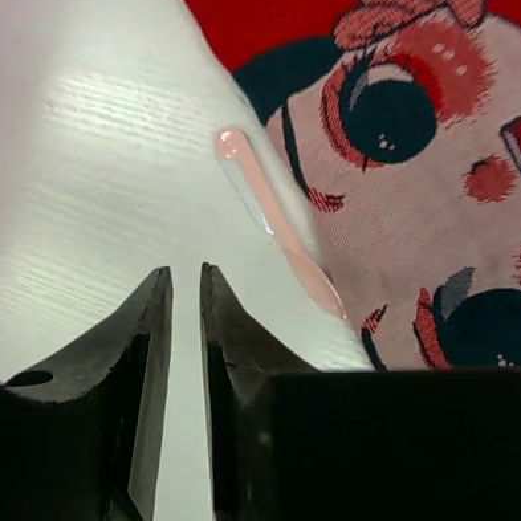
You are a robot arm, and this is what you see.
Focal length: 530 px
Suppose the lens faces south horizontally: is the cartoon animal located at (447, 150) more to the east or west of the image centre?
west
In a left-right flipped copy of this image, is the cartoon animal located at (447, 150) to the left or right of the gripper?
left
